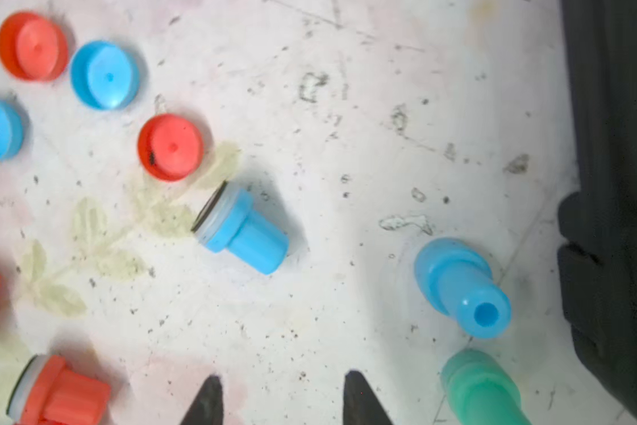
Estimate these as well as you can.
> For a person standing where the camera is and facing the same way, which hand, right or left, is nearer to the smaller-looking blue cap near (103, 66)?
left
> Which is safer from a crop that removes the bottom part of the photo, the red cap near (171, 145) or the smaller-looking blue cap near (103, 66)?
the smaller-looking blue cap
